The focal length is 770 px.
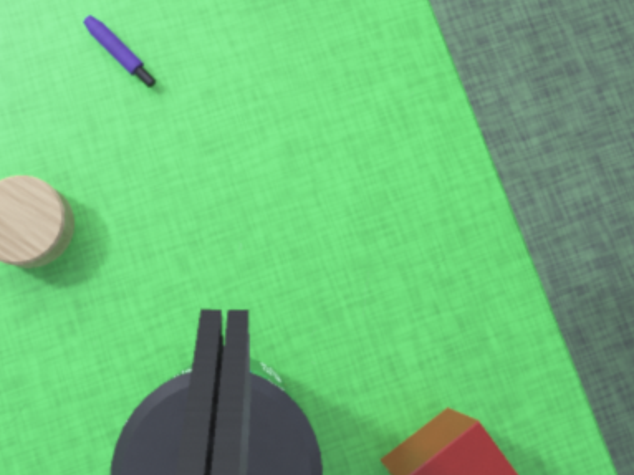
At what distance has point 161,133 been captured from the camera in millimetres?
371

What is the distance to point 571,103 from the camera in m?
1.078

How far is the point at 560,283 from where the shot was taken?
1047mm

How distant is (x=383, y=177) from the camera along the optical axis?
37.8 centimetres

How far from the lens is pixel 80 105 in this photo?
0.368 meters

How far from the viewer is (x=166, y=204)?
36.7 cm

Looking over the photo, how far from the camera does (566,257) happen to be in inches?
41.42
